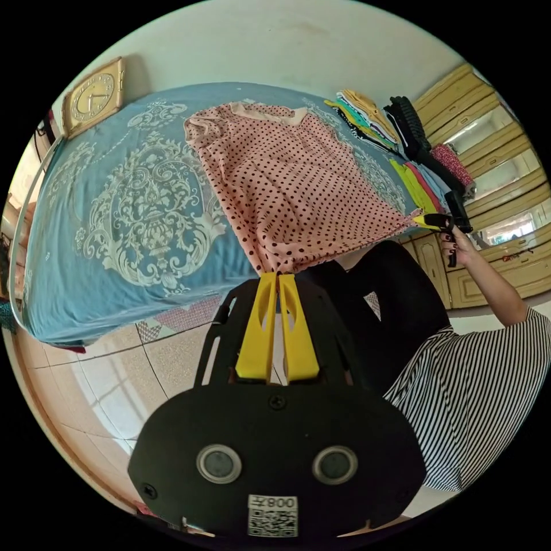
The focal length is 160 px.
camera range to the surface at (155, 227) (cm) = 29.0
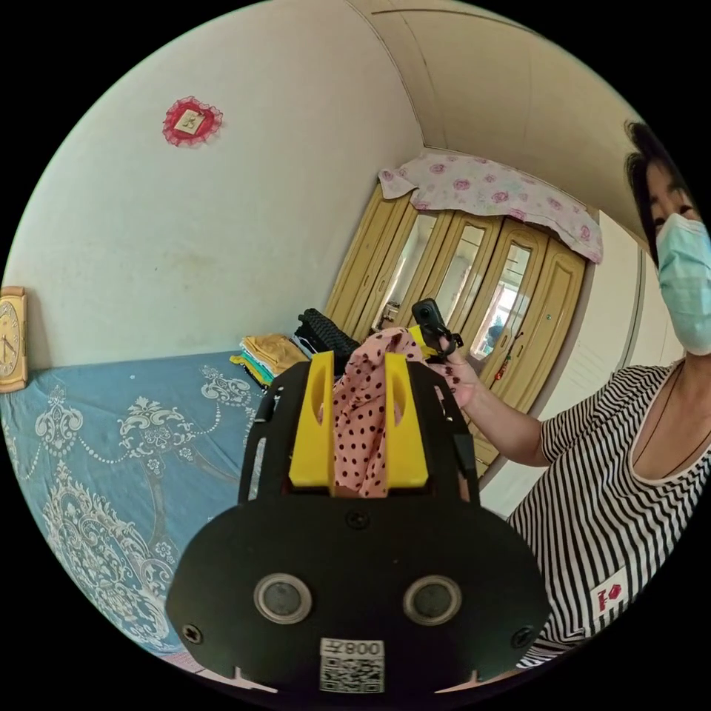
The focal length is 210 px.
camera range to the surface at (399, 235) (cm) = 159.0
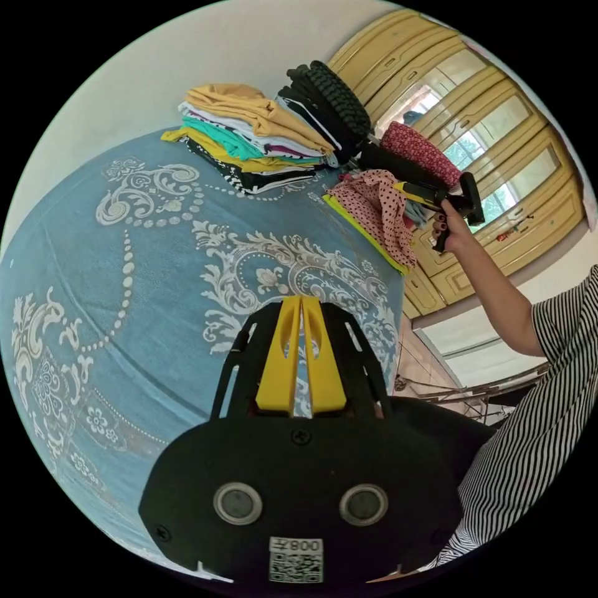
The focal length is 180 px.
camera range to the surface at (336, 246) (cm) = 45.4
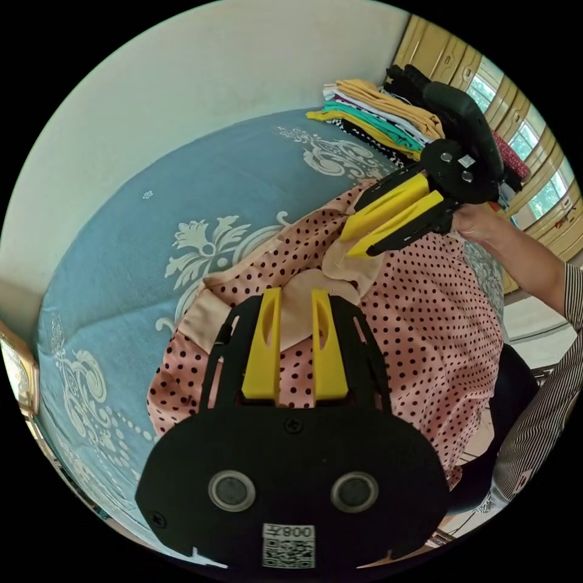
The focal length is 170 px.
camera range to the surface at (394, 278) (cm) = 25.2
